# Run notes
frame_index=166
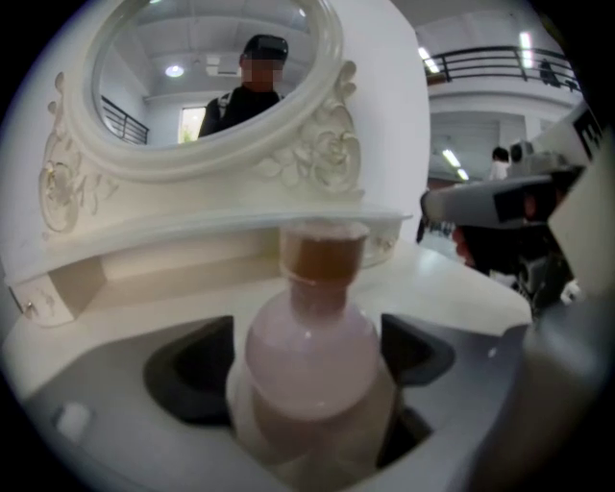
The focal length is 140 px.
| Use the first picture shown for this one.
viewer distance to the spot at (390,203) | 42.4 cm |
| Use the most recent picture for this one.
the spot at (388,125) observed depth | 31.6 cm |
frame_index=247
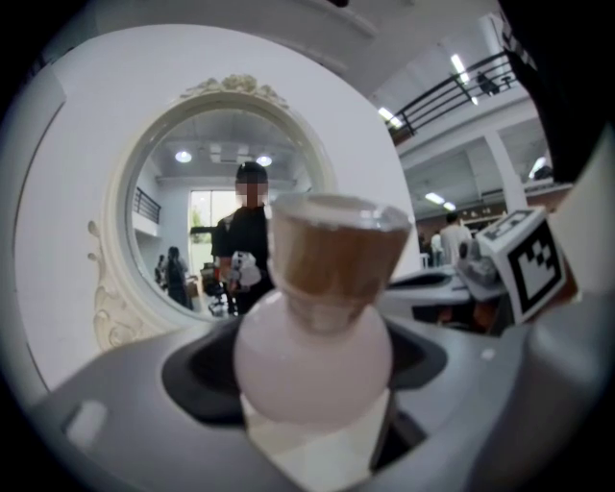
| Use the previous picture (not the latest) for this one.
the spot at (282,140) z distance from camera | 19.7 cm |
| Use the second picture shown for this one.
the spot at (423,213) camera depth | 373.5 cm |
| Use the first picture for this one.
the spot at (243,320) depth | 12.6 cm |
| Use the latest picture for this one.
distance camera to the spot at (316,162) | 35.2 cm |
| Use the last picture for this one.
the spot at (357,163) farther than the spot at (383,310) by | 35.3 cm |
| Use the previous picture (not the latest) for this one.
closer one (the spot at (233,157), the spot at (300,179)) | the spot at (233,157) |
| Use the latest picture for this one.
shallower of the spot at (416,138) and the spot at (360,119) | the spot at (360,119) |
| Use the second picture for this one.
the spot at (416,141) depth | 168.9 cm |
